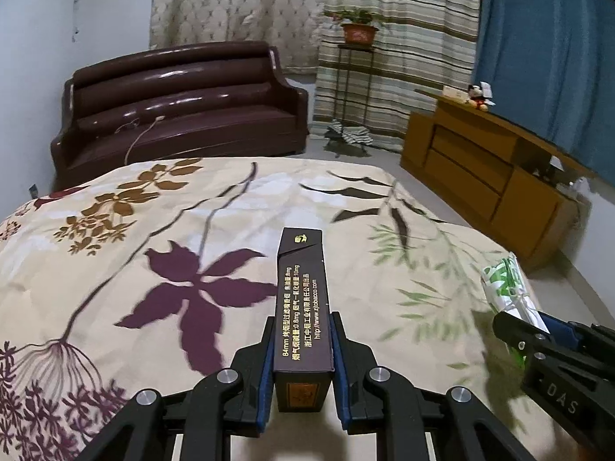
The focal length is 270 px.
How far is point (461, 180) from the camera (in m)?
1.405
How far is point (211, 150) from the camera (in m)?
1.602
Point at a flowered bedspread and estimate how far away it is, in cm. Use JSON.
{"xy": [128, 280], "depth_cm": 18.9}
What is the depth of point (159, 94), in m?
1.612
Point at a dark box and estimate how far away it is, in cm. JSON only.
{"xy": [302, 330], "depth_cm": 10.1}
